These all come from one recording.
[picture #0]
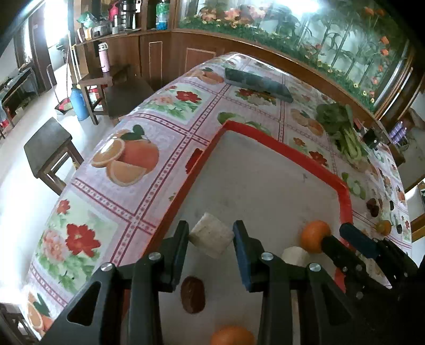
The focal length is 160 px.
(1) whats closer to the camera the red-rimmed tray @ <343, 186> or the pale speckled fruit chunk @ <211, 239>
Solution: pale speckled fruit chunk
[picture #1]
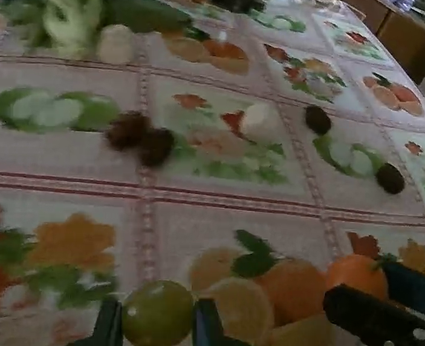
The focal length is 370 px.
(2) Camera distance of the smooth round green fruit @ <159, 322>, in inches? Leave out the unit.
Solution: 4.2
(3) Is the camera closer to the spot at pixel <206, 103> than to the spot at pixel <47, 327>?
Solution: No
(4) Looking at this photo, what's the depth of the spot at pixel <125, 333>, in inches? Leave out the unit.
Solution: 4.2
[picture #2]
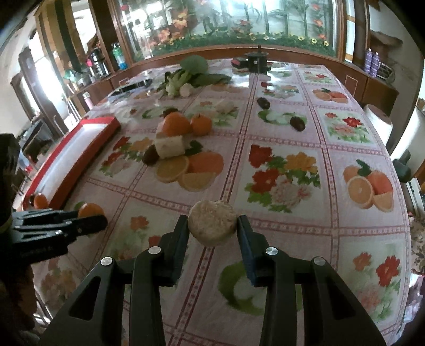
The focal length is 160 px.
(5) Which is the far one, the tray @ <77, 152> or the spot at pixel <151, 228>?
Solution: tray @ <77, 152>
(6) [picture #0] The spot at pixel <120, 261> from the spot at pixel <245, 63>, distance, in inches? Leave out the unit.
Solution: 21.0
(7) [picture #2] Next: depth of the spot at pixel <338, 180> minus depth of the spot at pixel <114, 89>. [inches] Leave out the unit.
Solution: -41.4
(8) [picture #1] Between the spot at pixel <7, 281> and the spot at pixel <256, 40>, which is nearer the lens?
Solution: spot at pixel <7, 281>
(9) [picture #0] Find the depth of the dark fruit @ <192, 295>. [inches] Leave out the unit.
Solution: 4.0
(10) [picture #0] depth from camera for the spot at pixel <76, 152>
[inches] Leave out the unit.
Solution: 22.7
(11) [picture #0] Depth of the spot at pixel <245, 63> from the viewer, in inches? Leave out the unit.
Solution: 15.0
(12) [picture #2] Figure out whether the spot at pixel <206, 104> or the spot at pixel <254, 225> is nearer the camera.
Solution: spot at pixel <254, 225>
